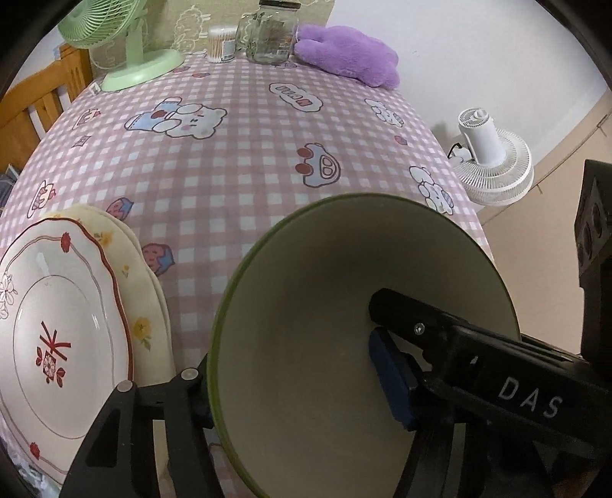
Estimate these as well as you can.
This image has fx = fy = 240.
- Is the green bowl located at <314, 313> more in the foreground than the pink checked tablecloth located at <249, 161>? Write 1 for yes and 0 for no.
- 1
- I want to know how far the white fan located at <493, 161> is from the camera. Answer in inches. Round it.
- About 17 inches from the camera.
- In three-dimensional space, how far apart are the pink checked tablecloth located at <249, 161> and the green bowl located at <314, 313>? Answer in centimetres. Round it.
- Looks like 17 centimetres.
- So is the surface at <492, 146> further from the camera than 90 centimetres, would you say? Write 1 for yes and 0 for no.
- 0
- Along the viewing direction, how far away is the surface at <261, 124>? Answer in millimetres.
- About 228 millimetres.
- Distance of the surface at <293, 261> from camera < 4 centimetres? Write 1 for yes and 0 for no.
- 0
